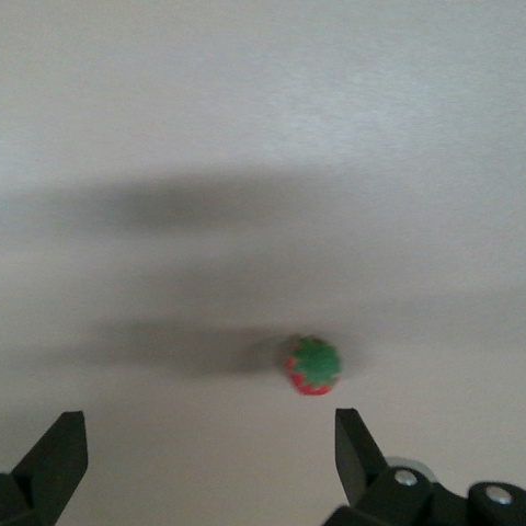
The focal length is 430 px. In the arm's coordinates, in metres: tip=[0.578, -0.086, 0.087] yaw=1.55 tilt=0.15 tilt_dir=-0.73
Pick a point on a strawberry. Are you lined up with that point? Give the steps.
Strawberry: pixel (315, 365)
Where the gripper would land: (235, 324)
Gap right in the picture ≈ 0.047 m
Gap up in the picture ≈ -0.022 m
Picture right, in the arm's axes = (cos(yaw), sin(yaw)) = (cos(1.55), sin(1.55)) = (0.021, 1.000)
Picture up, in the arm's axes = (-sin(yaw), cos(yaw)) = (-1.000, 0.021)
Move = gap right × picture right + gap up × picture up = 0.047 × (0.021, 1.000) + (-0.022) × (-1.000, 0.021) = (0.023, 0.047) m
Target = tip + move = (0.578, -0.086) + (0.023, 0.047) = (0.601, -0.039) m
Distance to move = √(0.023² + 0.047²) = 0.052 m
Lined up (within 0.02 m)? 0.052 ≥ 0.02, so no
